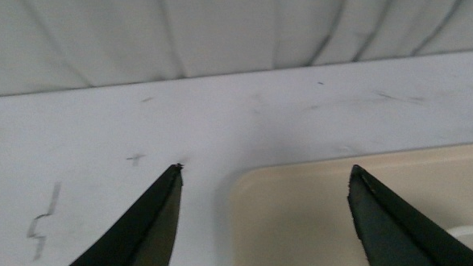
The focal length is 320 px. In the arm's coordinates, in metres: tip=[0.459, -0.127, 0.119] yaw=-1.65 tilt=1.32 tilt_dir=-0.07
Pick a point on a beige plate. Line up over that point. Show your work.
Beige plate: at (282, 193)
Spot straight below the gripper: below the picture
Offset right in the picture ≈ 0.035 m
Offset up in the picture ≈ 0.095 m
Picture right, in the arm's axes = (cos(yaw), sin(yaw)) = (cos(-1.65), sin(-1.65)) = (-0.079, -0.997)
Picture up, in the arm's axes = (-sin(yaw), cos(yaw)) = (0.997, -0.079)
Move = offset right * picture right + offset up * picture up = 0.035 * (-0.079, -0.997) + 0.095 * (0.997, -0.079) = (0.092, -0.042) m
Goal = tip + move = (0.459, -0.127) + (0.092, -0.042) = (0.551, -0.169) m
Distance to move = sqrt(0.092^2 + (-0.042)^2) = 0.101 m
Already lined up (within 0.02 m)? 0.101 >= 0.02, so no
